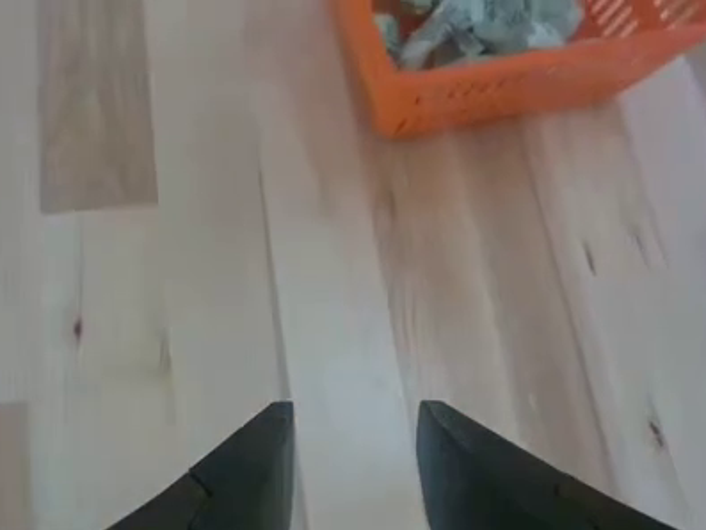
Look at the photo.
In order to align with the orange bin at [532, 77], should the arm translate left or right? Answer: right
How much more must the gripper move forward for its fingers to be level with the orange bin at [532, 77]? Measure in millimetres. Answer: 150
